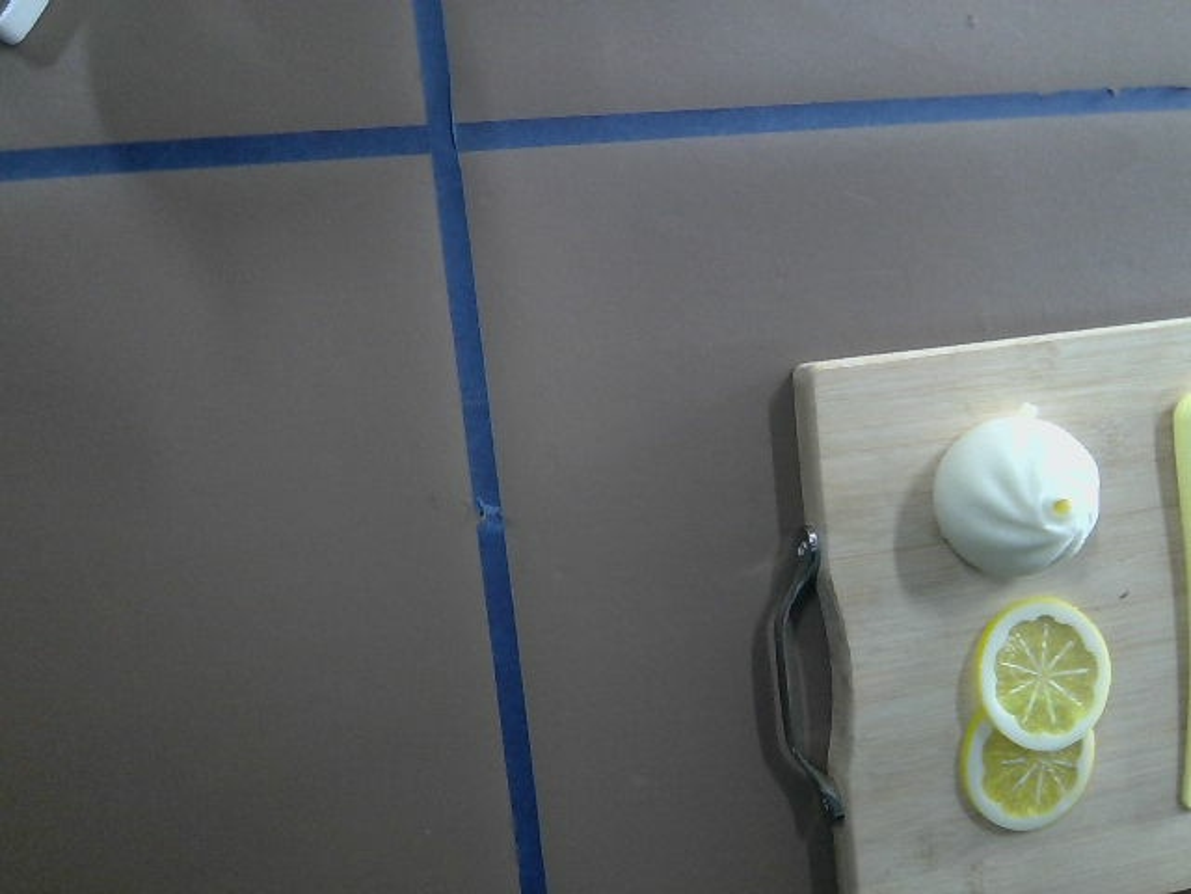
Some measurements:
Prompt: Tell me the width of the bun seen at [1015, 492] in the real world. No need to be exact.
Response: about 6 centimetres

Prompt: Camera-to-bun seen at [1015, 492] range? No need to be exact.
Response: about 30 centimetres

